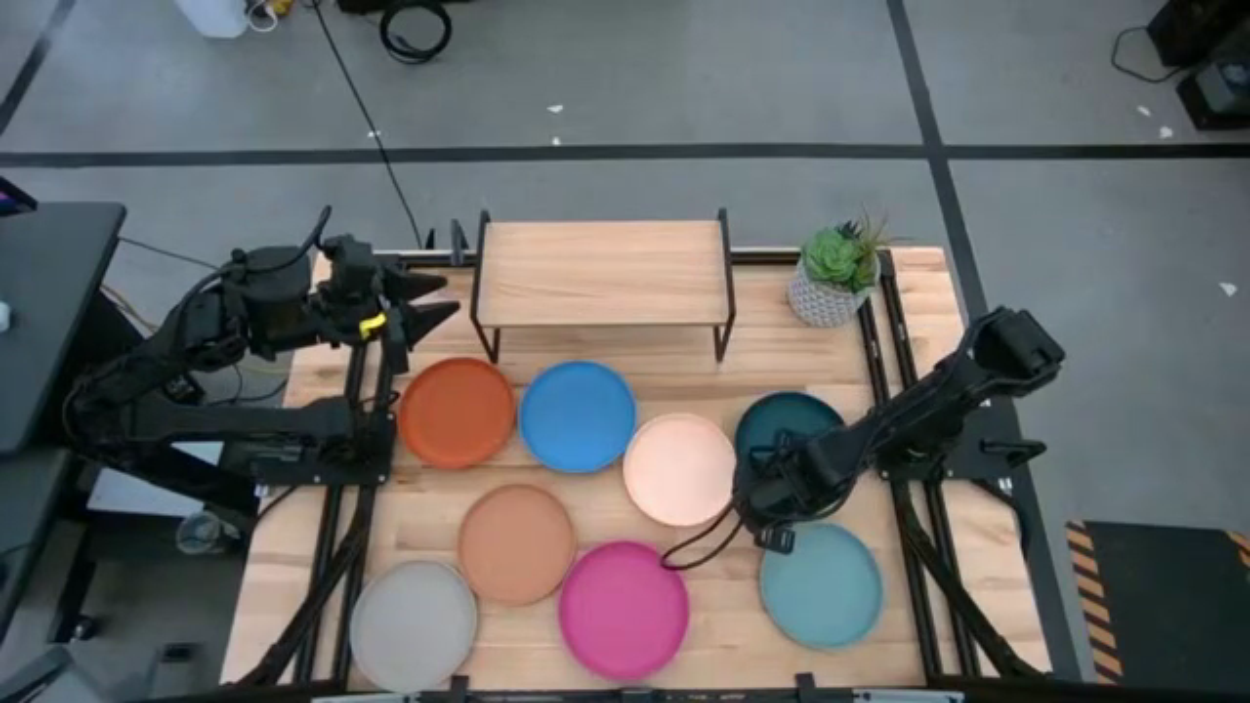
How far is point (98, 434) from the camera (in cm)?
70.6
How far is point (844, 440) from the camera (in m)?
0.74
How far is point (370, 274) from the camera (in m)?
0.66
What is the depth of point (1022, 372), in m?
0.67
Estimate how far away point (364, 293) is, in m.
0.67
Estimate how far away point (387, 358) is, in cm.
65.2
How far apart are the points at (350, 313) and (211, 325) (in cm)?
12.8
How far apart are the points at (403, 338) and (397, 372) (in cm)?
4.5
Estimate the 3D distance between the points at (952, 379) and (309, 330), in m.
0.69
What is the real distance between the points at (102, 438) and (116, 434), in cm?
1.4
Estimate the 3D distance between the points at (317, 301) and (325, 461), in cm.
37.3
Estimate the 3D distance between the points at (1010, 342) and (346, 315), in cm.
72.2
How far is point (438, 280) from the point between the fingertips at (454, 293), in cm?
2.8
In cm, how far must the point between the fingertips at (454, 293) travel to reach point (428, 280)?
3.5
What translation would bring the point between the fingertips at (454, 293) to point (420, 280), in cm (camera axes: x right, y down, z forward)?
-3.9, -1.6, -0.3
